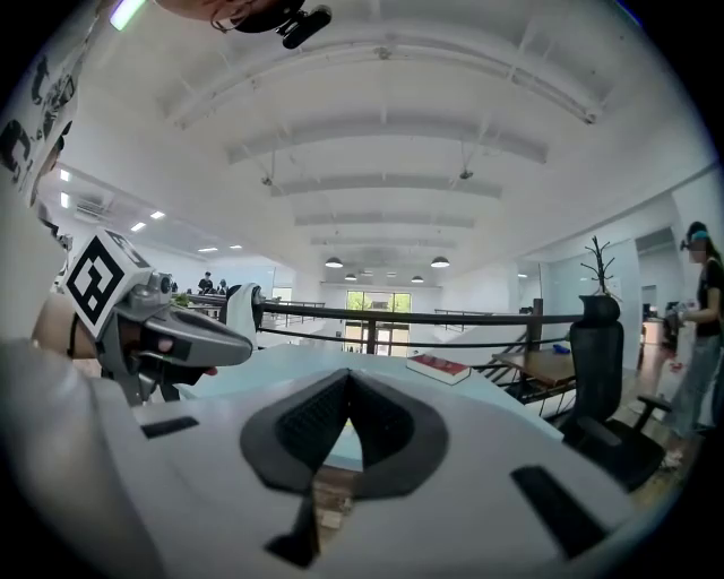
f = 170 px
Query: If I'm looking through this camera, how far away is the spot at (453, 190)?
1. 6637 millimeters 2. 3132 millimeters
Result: 2
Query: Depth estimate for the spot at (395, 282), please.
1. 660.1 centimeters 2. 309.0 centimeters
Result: 1
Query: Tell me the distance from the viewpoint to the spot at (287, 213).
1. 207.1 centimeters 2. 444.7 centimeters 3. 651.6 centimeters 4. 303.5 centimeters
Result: 2
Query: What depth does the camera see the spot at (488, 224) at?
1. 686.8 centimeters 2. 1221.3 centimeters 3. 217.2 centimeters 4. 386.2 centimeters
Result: 4
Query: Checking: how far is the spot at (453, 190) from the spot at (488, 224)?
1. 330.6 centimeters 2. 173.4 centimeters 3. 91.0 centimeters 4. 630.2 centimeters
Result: 2
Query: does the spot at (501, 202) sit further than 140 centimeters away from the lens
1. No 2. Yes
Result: 2
